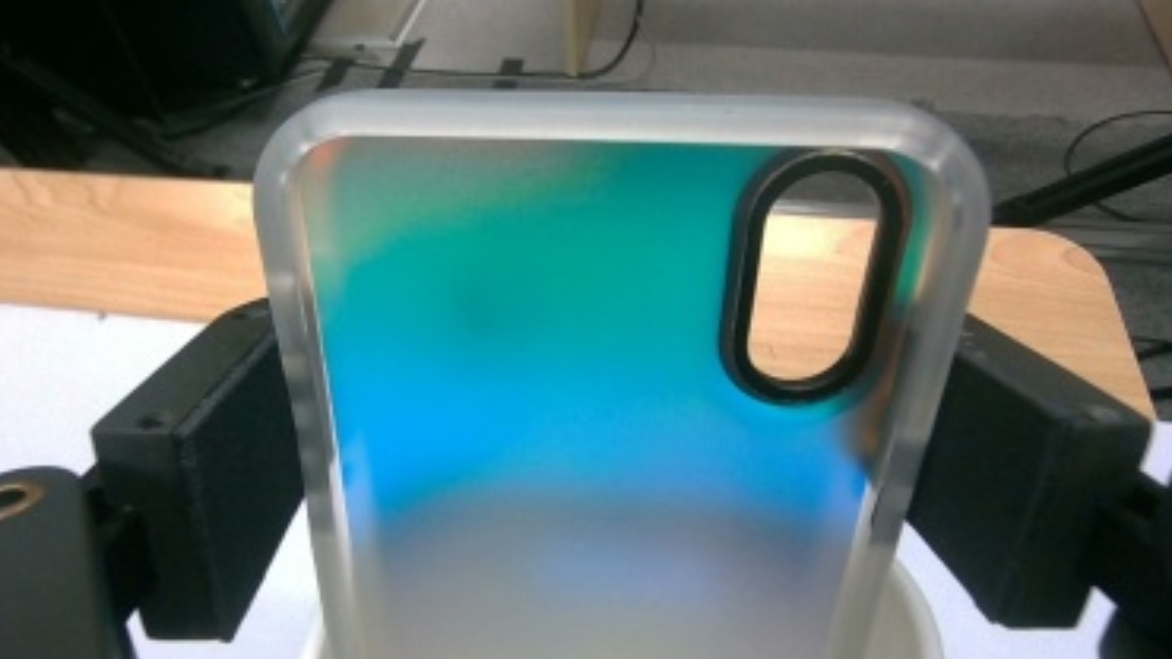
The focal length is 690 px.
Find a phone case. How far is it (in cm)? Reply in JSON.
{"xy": [593, 407], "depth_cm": 8.6}
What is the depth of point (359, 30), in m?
1.635
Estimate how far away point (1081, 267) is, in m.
0.278
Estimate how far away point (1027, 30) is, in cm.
139.6
